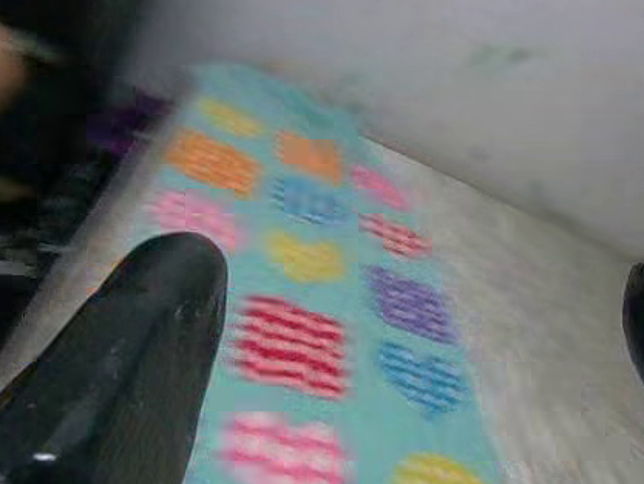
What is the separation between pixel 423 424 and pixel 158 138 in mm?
581

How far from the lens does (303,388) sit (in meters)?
0.661

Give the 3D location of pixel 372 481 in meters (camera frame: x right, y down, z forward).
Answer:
(0.050, 0.228, 0.599)

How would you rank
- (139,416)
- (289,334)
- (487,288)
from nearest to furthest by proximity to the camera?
(139,416) < (289,334) < (487,288)

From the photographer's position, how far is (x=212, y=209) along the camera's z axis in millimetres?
847

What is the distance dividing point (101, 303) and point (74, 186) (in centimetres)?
96.9

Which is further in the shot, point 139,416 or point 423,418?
point 423,418

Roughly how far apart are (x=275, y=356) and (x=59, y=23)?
61.5 centimetres

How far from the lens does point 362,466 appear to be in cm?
61.0

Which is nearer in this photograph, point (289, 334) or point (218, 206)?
point (289, 334)

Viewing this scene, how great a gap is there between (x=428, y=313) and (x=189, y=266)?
0.821 m

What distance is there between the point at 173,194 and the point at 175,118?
0.210 metres

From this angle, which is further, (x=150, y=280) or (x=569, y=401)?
(x=569, y=401)

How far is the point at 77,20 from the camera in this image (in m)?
0.954

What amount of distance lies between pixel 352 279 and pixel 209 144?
12.17 inches

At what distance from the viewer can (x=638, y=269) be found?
95mm

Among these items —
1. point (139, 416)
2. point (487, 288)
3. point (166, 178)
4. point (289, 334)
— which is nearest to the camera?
point (139, 416)

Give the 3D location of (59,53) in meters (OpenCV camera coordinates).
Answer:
(-0.389, -0.282, 0.983)

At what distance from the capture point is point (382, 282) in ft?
2.956

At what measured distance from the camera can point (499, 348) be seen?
898 millimetres

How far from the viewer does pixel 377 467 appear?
616mm

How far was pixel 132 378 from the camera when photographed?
6.7 centimetres

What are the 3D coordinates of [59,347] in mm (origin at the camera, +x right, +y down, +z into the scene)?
(-27, 11, 70)
